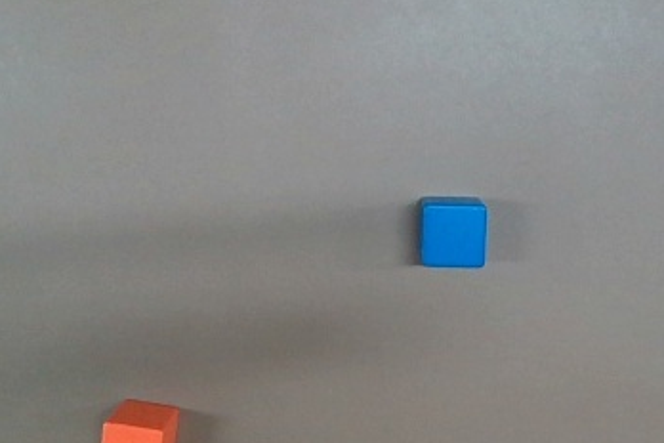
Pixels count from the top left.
need distance the orange-red cube at (140, 428) to the blue block at (455, 222)
Give it in centimetres. Use a full sentence.
Answer: Taking depth into account, the orange-red cube at (140, 428) and the blue block at (455, 222) are 30.7 cm apart.
Is the blue block small enough across to fit a 3 cm opening? Return a boolean.
Answer: False
Give me the range from the camera to the blue block. Give it in centimetres. Use a full sentence.
Answer: In camera coordinates, the blue block has a depth of 56.9 cm.
